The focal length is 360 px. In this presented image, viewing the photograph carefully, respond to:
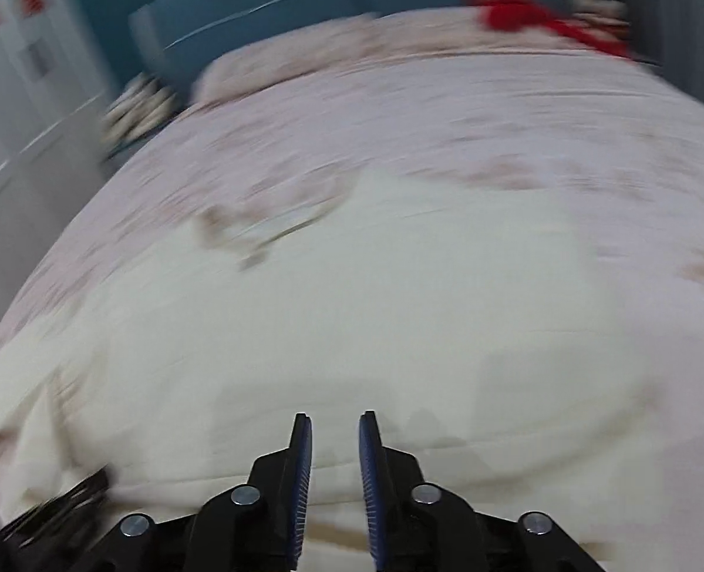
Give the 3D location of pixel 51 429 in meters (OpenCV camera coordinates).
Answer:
(-0.280, 0.122, 0.234)

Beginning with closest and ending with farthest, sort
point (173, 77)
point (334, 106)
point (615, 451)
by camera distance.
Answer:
point (615, 451) → point (334, 106) → point (173, 77)

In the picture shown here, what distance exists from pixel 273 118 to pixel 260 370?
25.89 inches

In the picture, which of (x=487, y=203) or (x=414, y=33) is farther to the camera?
(x=414, y=33)

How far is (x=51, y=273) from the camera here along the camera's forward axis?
0.531 meters

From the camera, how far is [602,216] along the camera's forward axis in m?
0.283

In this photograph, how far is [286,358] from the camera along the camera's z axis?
243mm

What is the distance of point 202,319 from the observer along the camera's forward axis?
288 millimetres

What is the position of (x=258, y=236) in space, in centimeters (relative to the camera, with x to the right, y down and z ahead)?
(-9.8, -5.3, 37.3)

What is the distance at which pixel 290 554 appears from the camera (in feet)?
0.181

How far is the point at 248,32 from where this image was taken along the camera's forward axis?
3.942 feet

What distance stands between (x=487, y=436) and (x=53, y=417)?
0.369 meters

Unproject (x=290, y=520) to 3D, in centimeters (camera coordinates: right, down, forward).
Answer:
(-1.3, 4.8, 6.3)

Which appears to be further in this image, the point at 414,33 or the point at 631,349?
the point at 414,33

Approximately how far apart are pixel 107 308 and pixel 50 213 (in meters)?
1.330

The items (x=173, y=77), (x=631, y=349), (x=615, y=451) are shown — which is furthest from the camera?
(x=173, y=77)

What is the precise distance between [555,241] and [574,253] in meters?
0.021

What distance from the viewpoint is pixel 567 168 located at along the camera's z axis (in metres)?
0.350

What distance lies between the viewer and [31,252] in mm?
1028

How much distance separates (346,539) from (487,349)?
5.55 inches

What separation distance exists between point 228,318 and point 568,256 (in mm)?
279

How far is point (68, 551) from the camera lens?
0.108 metres
